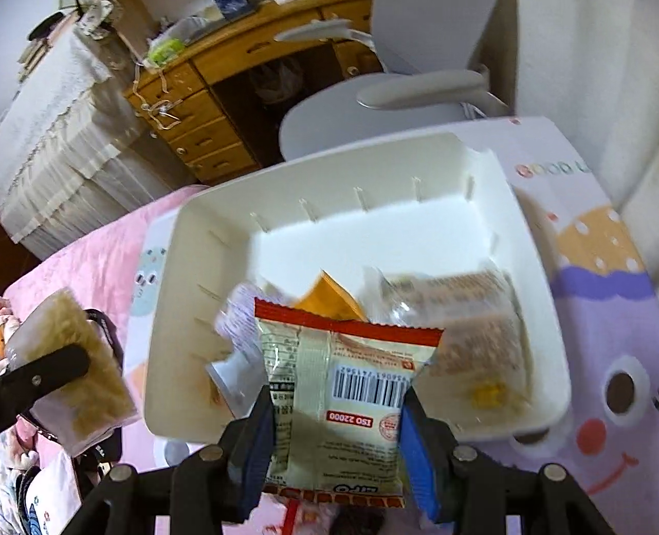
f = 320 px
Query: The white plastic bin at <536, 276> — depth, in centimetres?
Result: 17.3 cm
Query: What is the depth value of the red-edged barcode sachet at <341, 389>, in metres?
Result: 0.096 m
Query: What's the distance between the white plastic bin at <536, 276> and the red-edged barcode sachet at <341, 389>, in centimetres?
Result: 15.6 cm
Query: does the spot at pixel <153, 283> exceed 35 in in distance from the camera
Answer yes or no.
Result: no
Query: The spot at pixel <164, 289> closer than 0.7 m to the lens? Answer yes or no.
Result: yes
